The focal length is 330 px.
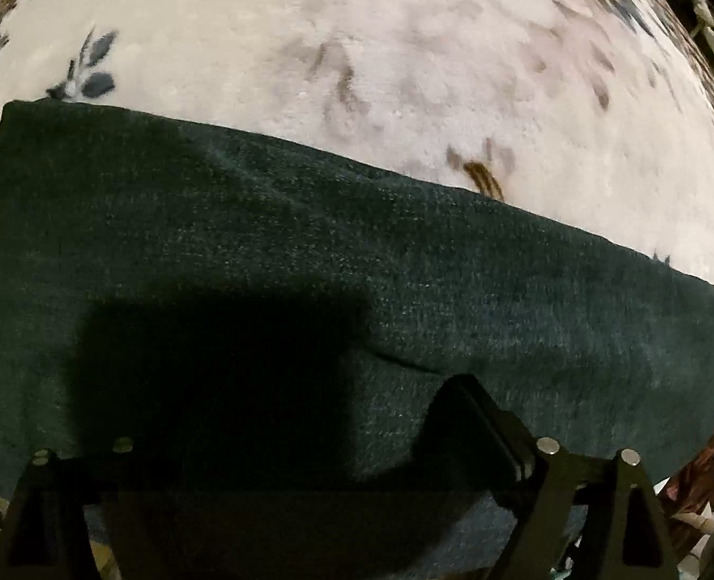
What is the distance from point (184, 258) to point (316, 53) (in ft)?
0.620

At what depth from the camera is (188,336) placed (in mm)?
103

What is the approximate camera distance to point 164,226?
0.348 ft

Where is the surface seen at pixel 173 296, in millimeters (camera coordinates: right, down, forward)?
(-64, 2, 103)

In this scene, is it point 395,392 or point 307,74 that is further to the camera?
point 307,74

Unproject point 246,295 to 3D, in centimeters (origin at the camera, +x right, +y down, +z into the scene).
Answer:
(-3.8, 0.2, 11.0)

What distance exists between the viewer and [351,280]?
12.1 centimetres

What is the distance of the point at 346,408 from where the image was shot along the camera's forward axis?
11.1 centimetres

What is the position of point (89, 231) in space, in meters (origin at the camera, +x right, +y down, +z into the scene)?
(-0.106, -0.024, 0.098)

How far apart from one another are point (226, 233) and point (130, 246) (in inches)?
1.53

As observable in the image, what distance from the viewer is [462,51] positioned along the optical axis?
8.17 inches

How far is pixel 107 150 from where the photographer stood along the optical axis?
0.105 m

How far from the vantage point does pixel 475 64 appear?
21.0 cm

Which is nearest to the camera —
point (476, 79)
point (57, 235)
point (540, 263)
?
point (57, 235)

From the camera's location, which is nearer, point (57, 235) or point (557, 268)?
point (57, 235)

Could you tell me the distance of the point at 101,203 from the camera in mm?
101

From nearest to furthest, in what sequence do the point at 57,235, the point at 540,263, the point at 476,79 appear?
the point at 57,235 < the point at 540,263 < the point at 476,79

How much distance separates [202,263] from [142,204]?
0.122ft

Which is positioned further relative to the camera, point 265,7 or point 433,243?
point 265,7

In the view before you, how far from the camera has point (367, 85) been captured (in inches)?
7.98

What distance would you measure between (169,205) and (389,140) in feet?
0.485

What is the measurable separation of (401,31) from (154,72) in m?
0.196

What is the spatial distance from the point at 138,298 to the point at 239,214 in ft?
0.161
